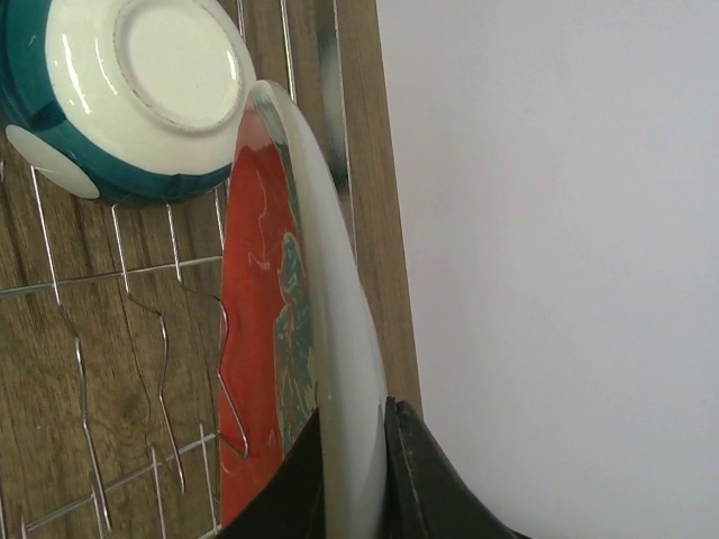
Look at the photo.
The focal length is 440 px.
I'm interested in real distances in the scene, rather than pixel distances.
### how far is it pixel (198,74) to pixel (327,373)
About 16.1 centimetres, straight-line.

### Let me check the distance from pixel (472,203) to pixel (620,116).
It comes to 13.6 centimetres.

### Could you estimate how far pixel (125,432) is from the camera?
Pixel (125,432) sits about 25.6 centimetres away.

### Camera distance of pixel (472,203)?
That's 41.3 centimetres.

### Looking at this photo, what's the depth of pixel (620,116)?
32.2 centimetres or so.

